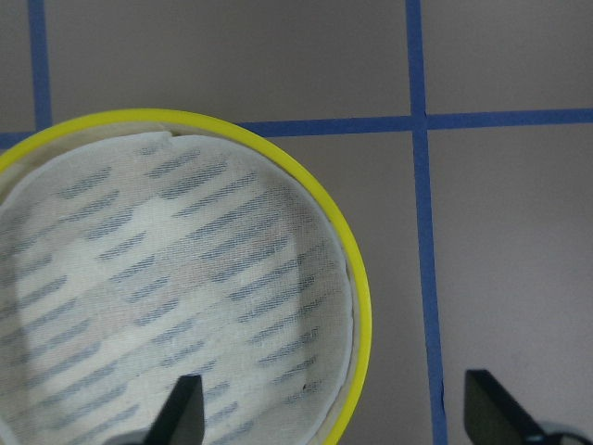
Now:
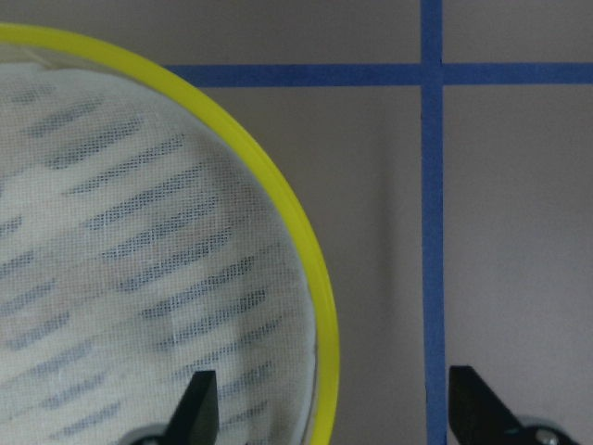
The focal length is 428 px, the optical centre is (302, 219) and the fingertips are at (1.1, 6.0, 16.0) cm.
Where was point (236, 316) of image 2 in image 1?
[295, 295]
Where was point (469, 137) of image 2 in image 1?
[447, 165]
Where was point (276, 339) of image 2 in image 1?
[323, 310]
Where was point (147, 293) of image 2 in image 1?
[234, 282]
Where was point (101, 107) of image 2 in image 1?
[201, 156]
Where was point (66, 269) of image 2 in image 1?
[177, 267]
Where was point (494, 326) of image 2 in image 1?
[472, 300]
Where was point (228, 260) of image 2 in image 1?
[288, 256]
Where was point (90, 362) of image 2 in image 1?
[194, 331]
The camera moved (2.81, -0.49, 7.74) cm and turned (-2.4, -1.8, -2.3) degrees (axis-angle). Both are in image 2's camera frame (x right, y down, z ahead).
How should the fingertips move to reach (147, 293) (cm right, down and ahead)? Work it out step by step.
Same point in image 1: (234, 282)
Lens distortion: small
With the camera's turn undone = (234, 282) rotated by (2.4, 1.8, 2.3) degrees = (246, 261)
Disparity in x = 246 − 147 = 99 px
Pixels from centre = 246 − 302 = -56 px
Depth = (focal length × move right − pixels from centre × move ahead) ÷ disparity = (428 × 2.81 − (-56) × 7.74) ÷ 99 = (1202.68 − (-433.44)) ÷ 99 = 1636.12 ÷ 99 = 16.5 cm
Right of the camera = (x − centre x) × depth ÷ focal length = (147 − 302) × 16.5 ÷ 428 = -6.0 cm
Down from the camera = (y − centre y) × depth ÷ focal length = (293 − 219) × 16.5 ÷ 428 = 2.9 cm
From the fingertips = (right, down, depth) − fingertips = (-6.0, 2.9, 16.5) − (1.1, 6.0, 16.0) = (-7.1, -3.1, 0.5) cm
Is that point where the fingertips would close? no
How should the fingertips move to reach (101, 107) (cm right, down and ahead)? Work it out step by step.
Same point in image 1: (201, 156)
Lens distortion: small
With the camera's turn undone = (201, 156) rotated by (2.4, 1.8, 2.3) degrees = (217, 134)
Disparity in x = 217 − 101 = 116 px
Pixels from centre = 217 − 302 = -85 px
Depth = (focal length × move right − pixels from centre × move ahead) ÷ disparity = (428 × 2.81 − (-85) × 7.74) ÷ 116 = (1202.68 − (-657.9)) ÷ 116 = 1860.58 ÷ 116 = 16.0 cm
Right of the camera = (x − centre x) × depth ÷ focal length = (101 − 302) × 16.0 ÷ 428 = -7.5 cm
Down from the camera = (y − centre y) × depth ÷ focal length = (107 − 219) × 16.0 ÷ 428 = -4.2 cm
From the fingertips = (right, down, depth) − fingertips = (-7.5, -4.2, 16.0) − (1.1, 6.0, 16.0) = (-8.6, -10.2, 0.0) cm
Is that point where the fingertips would close? no
